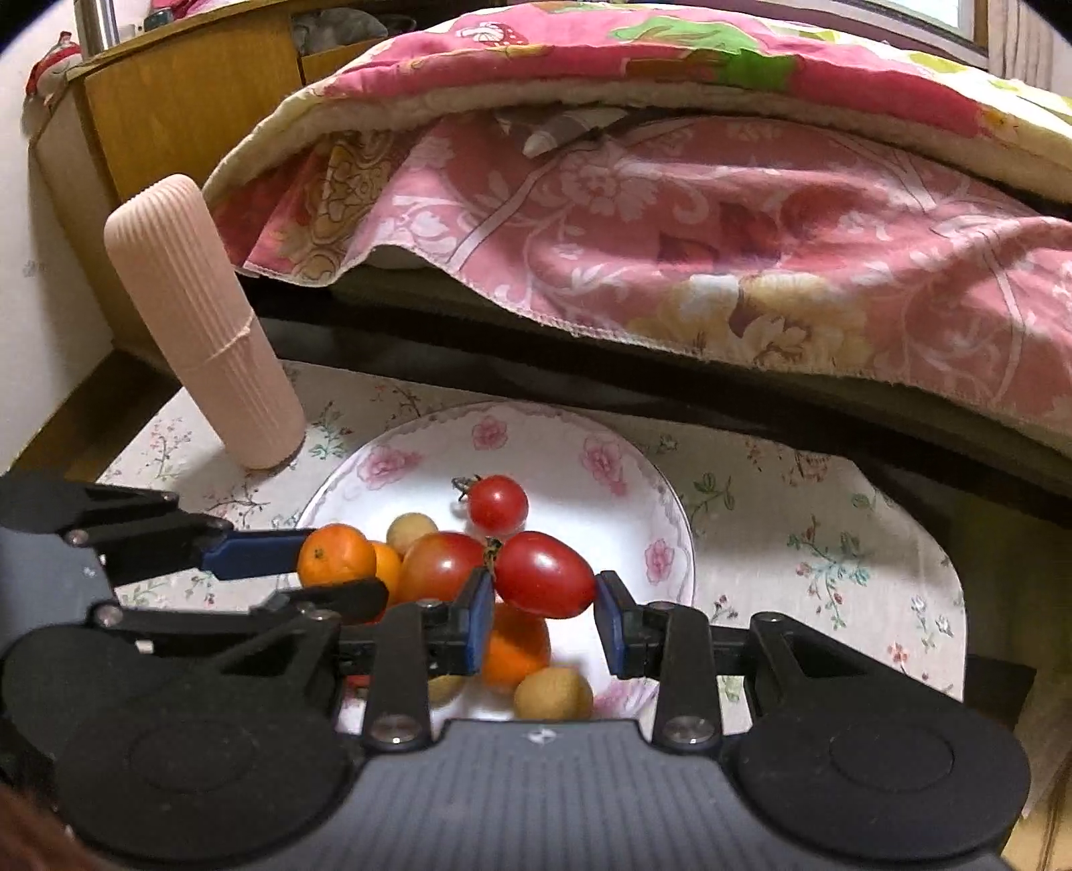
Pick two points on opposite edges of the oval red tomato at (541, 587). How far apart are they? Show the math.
Real size ~ 2.2 cm
Edges: (531, 613), (559, 541)
Apparent size = sqrt((559 - 531)**2 + (613 - 541)**2) = 77 px
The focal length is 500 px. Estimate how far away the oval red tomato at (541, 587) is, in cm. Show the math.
Depth = focal length * real size / apparent size = 500 * 2.2 / 77 = 14.3 cm
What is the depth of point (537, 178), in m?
0.190
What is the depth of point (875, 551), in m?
0.201
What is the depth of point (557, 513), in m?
0.242
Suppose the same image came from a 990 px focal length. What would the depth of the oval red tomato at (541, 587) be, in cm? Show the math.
Depth = focal length * real size / apparent size = 990 * 2.2 / 77 = 28.3 cm
